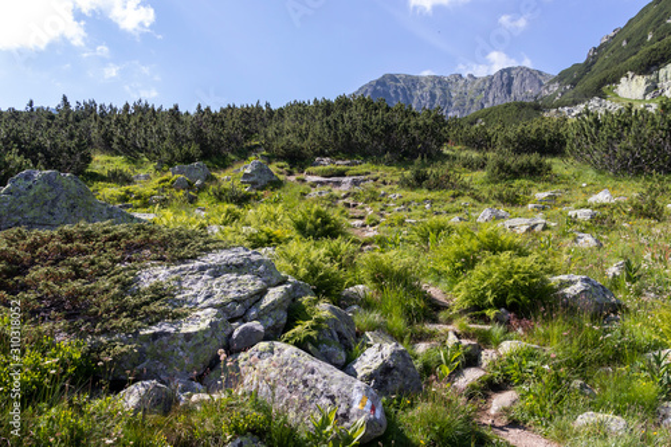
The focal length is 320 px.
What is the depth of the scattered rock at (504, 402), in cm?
377.0
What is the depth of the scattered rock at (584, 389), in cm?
371.5
